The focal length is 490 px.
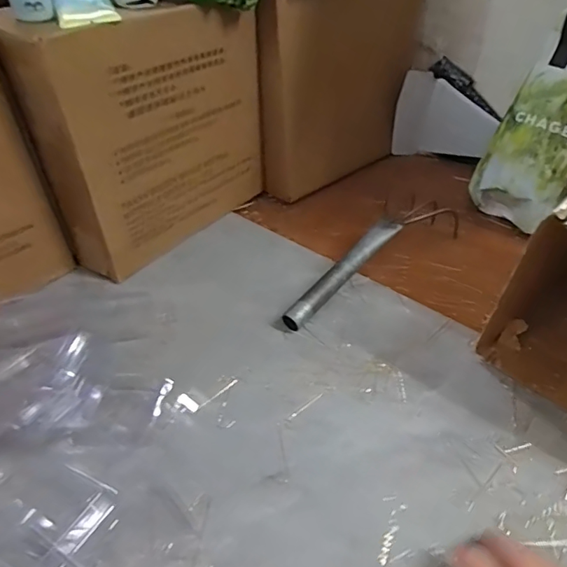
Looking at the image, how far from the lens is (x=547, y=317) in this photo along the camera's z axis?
564 mm

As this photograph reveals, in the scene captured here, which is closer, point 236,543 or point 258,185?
point 236,543

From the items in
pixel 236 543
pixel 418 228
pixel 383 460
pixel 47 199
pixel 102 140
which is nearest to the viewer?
pixel 236 543

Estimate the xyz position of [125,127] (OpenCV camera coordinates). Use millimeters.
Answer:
(-161, -163, 541)

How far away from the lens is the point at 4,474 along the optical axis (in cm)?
43.2

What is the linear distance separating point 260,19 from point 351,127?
8.28 inches

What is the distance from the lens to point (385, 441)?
0.442 m

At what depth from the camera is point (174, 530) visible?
0.392 meters

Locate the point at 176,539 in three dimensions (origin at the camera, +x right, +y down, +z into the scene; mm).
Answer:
(-79, 195, 387)

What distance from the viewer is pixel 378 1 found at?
0.681 meters

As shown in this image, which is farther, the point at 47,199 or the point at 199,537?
the point at 47,199

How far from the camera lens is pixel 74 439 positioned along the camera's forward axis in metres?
0.444

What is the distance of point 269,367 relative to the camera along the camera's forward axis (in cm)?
52.2

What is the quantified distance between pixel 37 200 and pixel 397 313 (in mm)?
417

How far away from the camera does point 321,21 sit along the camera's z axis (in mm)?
630

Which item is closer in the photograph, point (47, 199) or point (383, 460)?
point (383, 460)

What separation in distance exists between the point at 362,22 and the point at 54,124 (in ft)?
1.377

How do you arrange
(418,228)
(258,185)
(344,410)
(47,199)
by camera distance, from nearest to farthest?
1. (344,410)
2. (47,199)
3. (418,228)
4. (258,185)

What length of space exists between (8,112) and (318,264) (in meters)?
0.369

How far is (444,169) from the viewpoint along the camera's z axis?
2.831 feet

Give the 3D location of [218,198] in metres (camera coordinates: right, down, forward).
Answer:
(-0.086, -0.119, 0.707)

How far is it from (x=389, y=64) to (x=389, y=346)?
0.467m

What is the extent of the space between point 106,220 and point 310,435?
1.064ft
